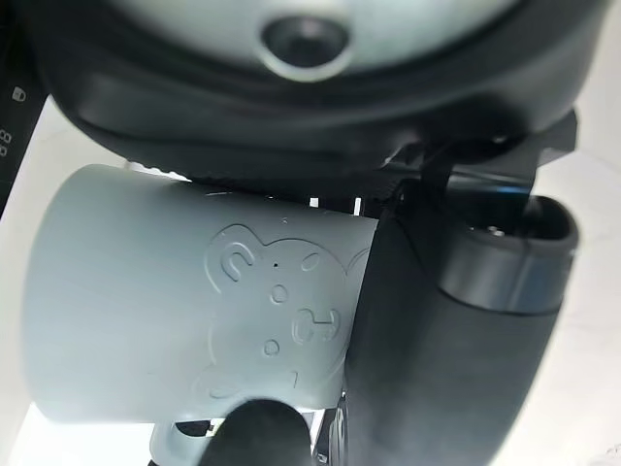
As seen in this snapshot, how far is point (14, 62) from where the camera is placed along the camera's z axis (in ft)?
0.420

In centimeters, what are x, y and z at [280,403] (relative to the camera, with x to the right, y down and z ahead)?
(-1.1, 4.1, 7.6)

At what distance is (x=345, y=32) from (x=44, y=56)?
4.6cm

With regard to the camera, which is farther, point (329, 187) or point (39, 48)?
point (329, 187)

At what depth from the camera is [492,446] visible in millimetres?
63

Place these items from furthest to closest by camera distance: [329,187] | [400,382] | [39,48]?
[329,187], [400,382], [39,48]

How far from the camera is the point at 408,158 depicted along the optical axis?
63mm

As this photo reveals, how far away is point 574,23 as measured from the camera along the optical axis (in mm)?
41

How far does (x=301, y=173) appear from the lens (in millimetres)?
66

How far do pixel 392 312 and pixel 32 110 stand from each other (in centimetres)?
19.7

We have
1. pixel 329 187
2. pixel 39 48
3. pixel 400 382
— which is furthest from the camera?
pixel 329 187

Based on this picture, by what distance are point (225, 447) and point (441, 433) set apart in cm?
4.6

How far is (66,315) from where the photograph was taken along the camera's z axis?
69 millimetres

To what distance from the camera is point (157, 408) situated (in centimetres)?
7.6

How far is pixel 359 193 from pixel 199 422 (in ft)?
0.266

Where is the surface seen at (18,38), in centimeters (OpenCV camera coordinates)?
(-13.7, -9.3, 12.7)

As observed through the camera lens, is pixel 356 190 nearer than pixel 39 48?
No

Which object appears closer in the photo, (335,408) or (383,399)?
(383,399)

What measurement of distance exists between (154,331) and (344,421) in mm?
58

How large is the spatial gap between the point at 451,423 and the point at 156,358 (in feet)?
0.231

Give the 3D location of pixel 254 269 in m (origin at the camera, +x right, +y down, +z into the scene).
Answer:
(-0.019, 0.007, 0.080)

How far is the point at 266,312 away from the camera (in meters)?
0.081

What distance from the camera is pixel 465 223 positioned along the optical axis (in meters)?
0.050
